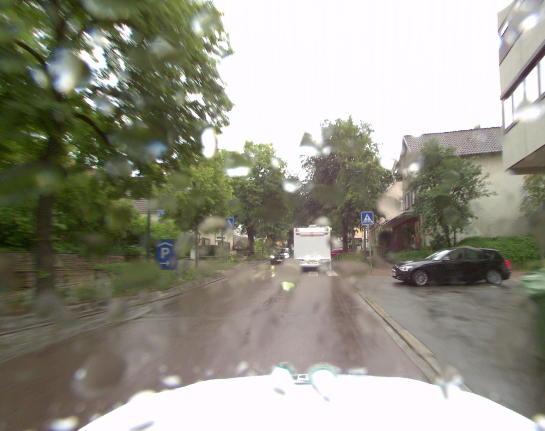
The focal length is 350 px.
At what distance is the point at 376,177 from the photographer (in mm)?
24959

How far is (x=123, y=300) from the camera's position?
9.75m

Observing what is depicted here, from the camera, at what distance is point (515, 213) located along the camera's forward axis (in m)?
23.7

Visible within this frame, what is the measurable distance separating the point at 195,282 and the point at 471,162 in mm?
17579

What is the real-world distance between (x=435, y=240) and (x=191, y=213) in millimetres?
15829

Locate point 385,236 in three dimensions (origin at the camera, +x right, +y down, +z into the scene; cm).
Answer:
(1256, 233, 3735)

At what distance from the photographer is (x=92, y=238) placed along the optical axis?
18.1 m

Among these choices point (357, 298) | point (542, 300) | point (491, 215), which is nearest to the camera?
point (542, 300)

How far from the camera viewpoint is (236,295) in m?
10.8

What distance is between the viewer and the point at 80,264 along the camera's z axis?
53.5 ft

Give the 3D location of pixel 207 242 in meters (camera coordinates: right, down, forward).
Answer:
(-8.92, 3.86, 49.32)

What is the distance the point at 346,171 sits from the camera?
28.5 meters

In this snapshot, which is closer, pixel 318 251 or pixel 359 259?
pixel 318 251

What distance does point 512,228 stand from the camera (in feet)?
77.5

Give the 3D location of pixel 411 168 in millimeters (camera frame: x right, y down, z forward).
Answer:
(11846, -3892, 28779)

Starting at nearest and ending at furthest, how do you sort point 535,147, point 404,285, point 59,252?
point 404,285
point 535,147
point 59,252

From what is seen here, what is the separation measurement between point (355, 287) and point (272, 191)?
26.4 meters

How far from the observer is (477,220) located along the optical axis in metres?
24.5

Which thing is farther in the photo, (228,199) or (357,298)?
(228,199)

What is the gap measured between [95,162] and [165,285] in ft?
14.5

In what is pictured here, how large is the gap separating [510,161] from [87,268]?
20.3m

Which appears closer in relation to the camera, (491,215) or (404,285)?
(404,285)

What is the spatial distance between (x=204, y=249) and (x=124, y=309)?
32831 millimetres
